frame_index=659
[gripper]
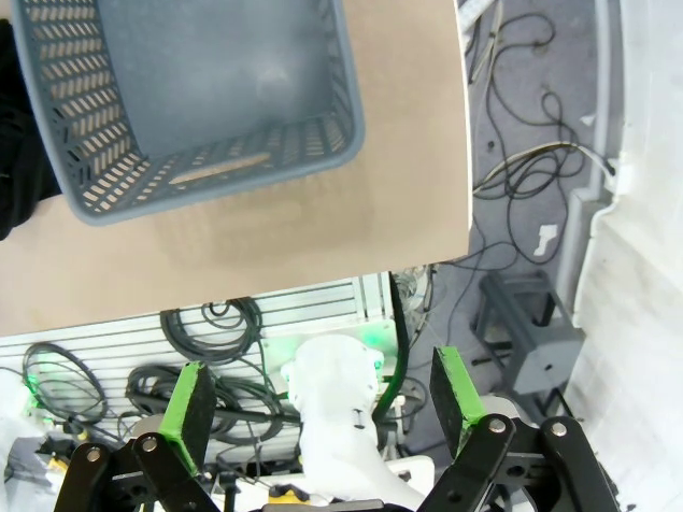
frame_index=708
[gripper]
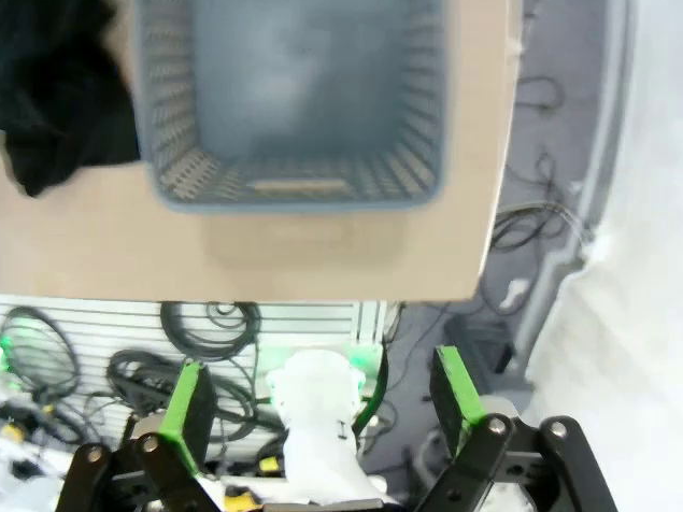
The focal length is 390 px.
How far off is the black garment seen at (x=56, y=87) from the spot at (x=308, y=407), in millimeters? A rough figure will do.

~559 mm.

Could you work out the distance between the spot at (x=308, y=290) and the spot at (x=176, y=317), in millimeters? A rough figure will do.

~312 mm.

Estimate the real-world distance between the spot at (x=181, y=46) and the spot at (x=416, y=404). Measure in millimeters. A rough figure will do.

~1961 mm.

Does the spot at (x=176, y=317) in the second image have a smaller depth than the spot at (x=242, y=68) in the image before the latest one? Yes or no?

No.

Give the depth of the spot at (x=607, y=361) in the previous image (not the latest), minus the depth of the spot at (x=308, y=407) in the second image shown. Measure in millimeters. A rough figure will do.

743 mm.

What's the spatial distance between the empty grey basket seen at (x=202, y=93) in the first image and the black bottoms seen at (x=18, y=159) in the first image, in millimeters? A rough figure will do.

~211 mm.

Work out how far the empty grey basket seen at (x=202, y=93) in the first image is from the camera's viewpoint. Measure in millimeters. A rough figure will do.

~322 mm.

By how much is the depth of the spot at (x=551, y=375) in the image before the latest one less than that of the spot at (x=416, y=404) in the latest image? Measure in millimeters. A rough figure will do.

619 mm.

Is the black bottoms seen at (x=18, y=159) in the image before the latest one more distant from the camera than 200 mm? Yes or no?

Yes.

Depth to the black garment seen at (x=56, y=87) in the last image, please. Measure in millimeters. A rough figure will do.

~270 mm.

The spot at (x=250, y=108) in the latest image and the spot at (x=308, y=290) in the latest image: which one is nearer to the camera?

The spot at (x=250, y=108) in the latest image.

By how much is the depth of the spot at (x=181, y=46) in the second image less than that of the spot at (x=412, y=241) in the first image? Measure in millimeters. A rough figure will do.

132 mm.

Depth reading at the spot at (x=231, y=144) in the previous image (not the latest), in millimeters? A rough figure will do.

~329 mm.

